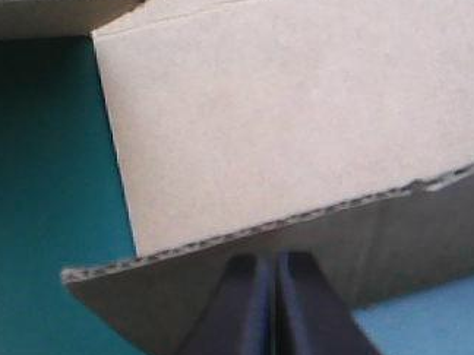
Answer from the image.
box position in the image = (389, 110)
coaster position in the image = coaster not found
